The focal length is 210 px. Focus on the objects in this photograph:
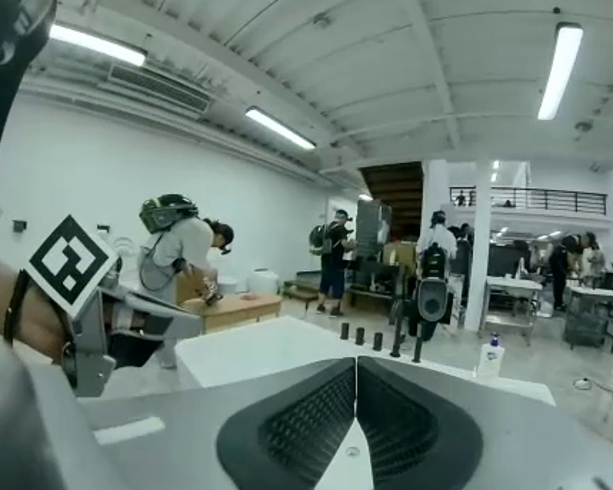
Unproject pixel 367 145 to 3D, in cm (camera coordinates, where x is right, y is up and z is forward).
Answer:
(97.9, 171.3, 335.9)

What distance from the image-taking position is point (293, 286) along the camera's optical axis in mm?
4236

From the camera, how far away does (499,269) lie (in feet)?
7.340

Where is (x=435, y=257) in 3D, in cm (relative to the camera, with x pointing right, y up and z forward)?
(132.4, -13.0, 196.1)

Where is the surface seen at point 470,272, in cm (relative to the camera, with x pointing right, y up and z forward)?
(231.1, -38.4, 246.4)

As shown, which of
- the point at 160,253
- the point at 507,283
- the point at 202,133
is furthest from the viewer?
the point at 202,133

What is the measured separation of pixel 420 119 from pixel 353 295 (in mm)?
2794

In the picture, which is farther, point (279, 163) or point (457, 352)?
point (279, 163)

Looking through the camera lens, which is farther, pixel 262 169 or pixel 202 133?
pixel 262 169

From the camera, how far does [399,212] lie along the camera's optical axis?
439.7 cm

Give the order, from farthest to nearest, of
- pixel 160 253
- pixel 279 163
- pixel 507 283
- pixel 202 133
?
pixel 279 163, pixel 202 133, pixel 507 283, pixel 160 253

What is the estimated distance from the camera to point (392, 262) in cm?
306.2

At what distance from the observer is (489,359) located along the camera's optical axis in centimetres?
57.3

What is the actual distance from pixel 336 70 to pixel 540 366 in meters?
3.697

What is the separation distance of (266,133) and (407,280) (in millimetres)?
3411

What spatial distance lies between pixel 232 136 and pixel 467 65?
3155mm

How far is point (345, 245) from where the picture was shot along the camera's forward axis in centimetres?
291.0

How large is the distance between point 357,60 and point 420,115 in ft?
3.711

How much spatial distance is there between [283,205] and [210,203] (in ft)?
4.834

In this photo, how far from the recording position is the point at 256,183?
4.003 meters

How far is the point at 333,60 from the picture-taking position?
171.8 cm

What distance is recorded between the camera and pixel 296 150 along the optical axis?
157.44 inches

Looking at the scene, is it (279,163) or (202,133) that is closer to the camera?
(202,133)
